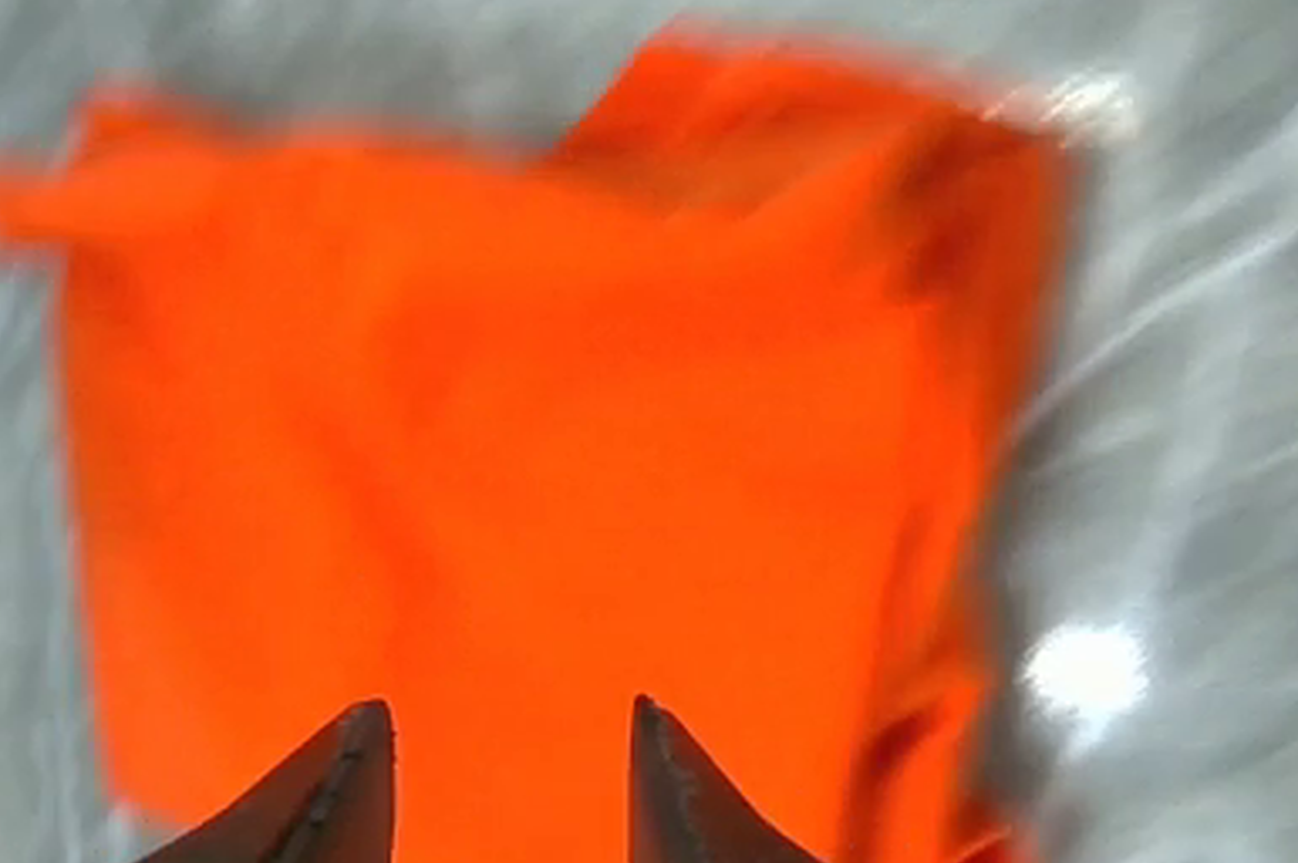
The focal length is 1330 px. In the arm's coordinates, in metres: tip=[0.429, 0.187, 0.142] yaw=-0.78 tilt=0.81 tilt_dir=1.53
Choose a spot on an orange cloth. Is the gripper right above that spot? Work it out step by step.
Orange cloth: at (507, 443)
Where the gripper would land: (858, 539)
Error right in the image ≈ -0.078 m
Error up in the image ≈ 0.006 m
Image right, in the arm's axes = (cos(yaw), sin(yaw)) = (cos(-0.78), sin(-0.78)) = (0.711, -0.703)
Image up, in the arm's axes = (-sin(yaw), cos(yaw)) = (0.703, 0.711)
Move = error right · image right + error up · image up = -0.078 · (0.711, -0.703) + 0.006 · (0.703, 0.711) = (-0.051, 0.059) m
Goal = tip + move = (0.429, 0.187) + (-0.051, 0.059) = (0.378, 0.246) m
Distance to move = √((-0.051)² + 0.059²) = 0.078 m
Lined up (within 0.02 m)? 0.078 ≥ 0.02, so no
